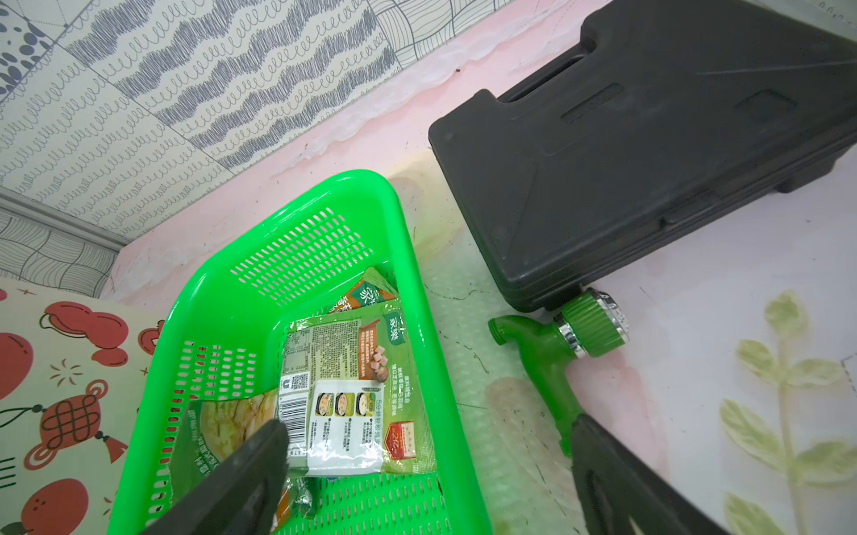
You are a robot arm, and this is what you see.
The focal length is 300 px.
**Which gripper-frame move puts the fingers right at the black case at [694, 110]? Use centimeters.**
right 16.6 cm, up 8.3 cm, forward 14.3 cm

**Which is closest to the gripper fingers — the green plastic tap at [587, 329] or the green basket at [296, 262]?**
the green plastic tap

